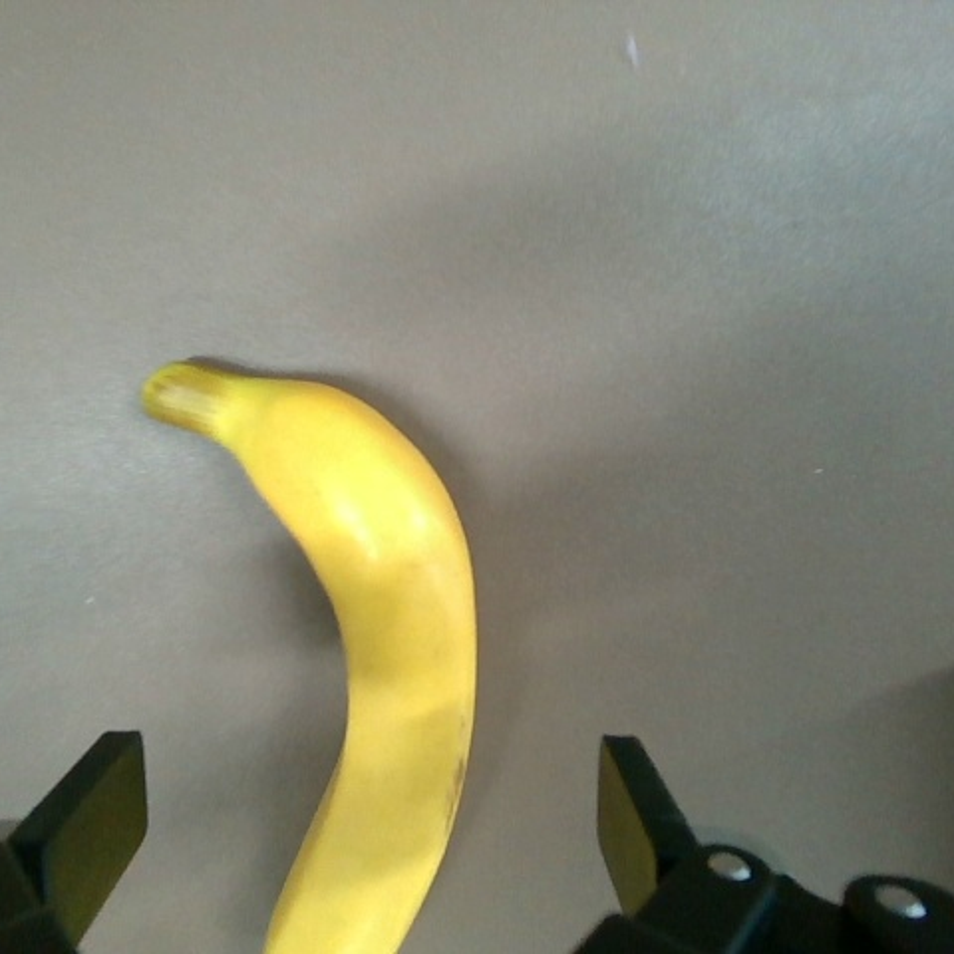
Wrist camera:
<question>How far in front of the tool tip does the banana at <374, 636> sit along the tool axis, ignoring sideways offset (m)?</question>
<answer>0.025 metres or so.</answer>
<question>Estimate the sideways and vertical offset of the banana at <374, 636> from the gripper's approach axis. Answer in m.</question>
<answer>Move the gripper 0.001 metres left and 0.023 metres up.</answer>
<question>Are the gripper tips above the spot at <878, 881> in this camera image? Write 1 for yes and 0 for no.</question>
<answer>1.</answer>
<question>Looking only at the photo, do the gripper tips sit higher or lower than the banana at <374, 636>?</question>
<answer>The gripper tips are lower in the photo.</answer>
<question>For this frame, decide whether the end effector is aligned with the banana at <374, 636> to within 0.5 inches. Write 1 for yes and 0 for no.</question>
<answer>0</answer>
